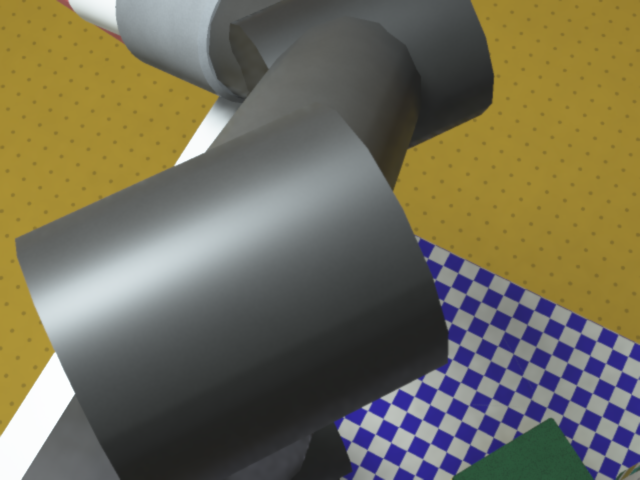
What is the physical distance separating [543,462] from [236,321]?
57.4 centimetres

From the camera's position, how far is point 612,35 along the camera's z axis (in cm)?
175.6

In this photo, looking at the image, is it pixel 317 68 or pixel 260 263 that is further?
pixel 317 68

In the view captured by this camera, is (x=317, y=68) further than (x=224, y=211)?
Yes

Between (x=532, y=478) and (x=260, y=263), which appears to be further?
(x=532, y=478)

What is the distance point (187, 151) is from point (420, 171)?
1.120 meters

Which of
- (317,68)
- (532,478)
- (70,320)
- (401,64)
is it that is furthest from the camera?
(532,478)

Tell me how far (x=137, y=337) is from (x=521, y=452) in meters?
0.581

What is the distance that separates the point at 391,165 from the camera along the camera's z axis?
1.216 feet

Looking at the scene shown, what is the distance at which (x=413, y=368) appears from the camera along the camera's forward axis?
0.931ft

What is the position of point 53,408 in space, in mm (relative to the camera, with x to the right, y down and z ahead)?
(-131, 83, 519)

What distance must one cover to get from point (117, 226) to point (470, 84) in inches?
9.13

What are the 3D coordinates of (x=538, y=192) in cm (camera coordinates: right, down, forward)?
(34.3, -7.5, 165.2)

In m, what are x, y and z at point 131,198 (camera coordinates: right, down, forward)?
(-0.050, -0.011, 0.277)

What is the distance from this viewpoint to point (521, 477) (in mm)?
776

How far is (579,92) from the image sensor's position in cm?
171.7

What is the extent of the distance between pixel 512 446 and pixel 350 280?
1.832ft

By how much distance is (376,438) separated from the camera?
82.0 cm

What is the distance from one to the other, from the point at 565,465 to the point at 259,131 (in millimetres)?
562

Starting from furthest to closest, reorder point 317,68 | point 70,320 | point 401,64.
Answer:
point 401,64 > point 317,68 > point 70,320

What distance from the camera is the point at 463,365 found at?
0.841m

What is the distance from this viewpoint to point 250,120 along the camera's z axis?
343 mm

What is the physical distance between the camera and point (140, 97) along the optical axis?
1.709 meters
